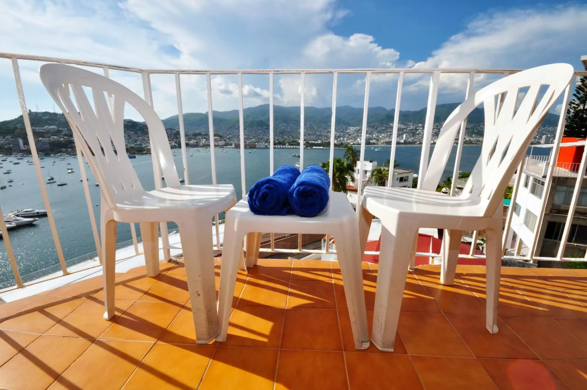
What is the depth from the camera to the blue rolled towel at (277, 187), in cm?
97.6
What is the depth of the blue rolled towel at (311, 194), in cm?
95.4
